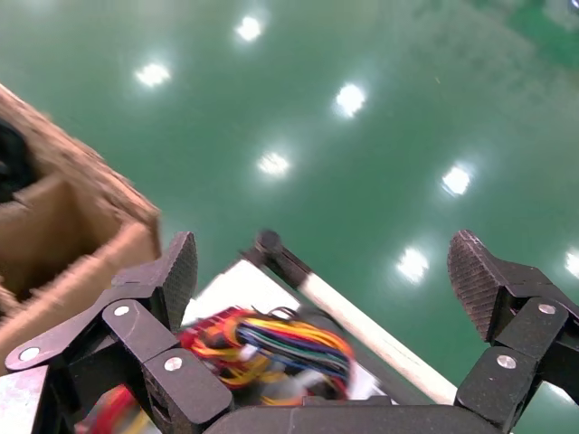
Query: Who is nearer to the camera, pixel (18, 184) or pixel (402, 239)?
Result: pixel (18, 184)
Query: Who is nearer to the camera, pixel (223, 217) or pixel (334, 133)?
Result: pixel (223, 217)
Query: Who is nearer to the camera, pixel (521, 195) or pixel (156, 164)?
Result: pixel (156, 164)
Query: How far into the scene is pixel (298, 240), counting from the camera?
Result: 1.5 m
